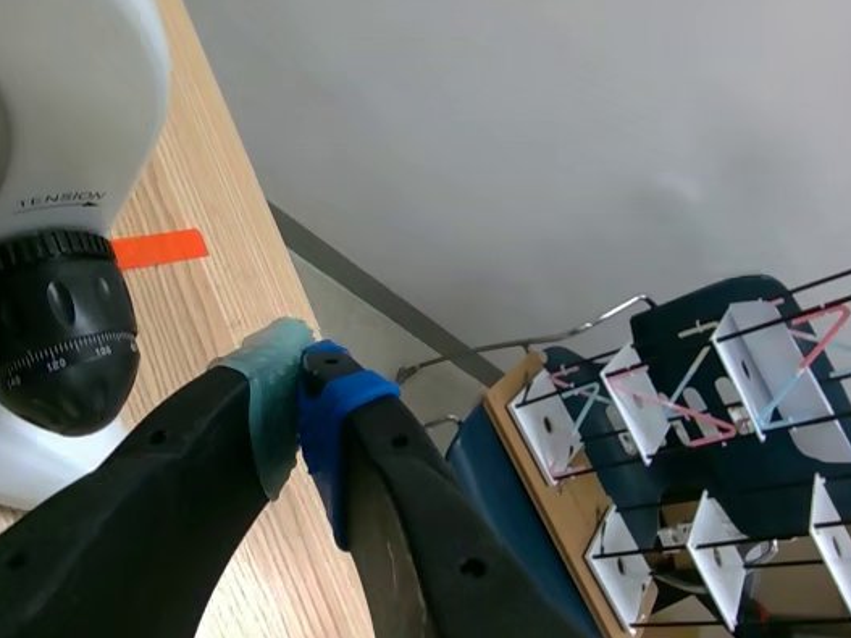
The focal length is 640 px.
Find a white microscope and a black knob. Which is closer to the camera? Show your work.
White microscope: pixel (0, 96), depth ≈ 13.8 cm
Black knob: pixel (41, 306), depth ≈ 19.2 cm
Compare the depths: 13.8 < 19.2
Closer to the camera: white microscope
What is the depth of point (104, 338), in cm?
20.2
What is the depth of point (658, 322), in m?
1.028
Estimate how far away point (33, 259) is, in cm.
19.2
